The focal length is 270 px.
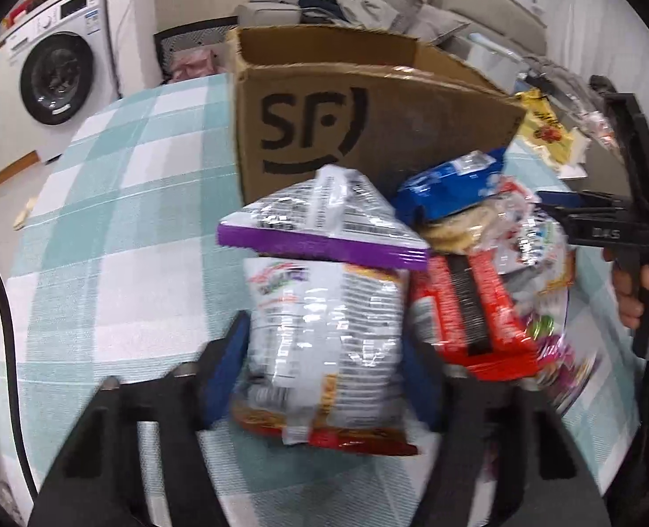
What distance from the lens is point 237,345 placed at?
0.097 meters

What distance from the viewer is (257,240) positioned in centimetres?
12.5

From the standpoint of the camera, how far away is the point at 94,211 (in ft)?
0.673

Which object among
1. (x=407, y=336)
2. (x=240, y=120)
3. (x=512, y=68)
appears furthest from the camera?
(x=512, y=68)

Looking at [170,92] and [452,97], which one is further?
[170,92]

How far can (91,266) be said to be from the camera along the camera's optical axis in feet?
0.567

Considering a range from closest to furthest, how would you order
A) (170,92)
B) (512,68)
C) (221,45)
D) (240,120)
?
(240,120) → (170,92) → (512,68) → (221,45)

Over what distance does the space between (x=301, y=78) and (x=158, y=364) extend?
0.192 m

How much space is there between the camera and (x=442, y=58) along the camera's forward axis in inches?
9.20

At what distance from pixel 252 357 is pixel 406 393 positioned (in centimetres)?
6.2

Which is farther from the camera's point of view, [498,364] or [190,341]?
[190,341]

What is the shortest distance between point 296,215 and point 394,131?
3.91 inches

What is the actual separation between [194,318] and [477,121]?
25.9 cm

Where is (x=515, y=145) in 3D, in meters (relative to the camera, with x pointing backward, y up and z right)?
(-0.397, 0.222, 0.376)

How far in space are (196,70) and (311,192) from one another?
94.62 inches

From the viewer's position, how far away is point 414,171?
207 millimetres

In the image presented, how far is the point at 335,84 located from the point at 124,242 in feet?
0.686

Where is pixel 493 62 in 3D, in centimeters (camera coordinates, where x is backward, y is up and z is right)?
(-51.3, 57.6, 50.1)

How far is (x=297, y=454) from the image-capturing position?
127 mm

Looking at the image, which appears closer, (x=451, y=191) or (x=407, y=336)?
(x=407, y=336)

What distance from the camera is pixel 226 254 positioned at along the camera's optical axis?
0.199 meters

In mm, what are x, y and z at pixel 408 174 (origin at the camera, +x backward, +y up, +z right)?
(-208, 73, 70)

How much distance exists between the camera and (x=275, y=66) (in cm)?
11.1
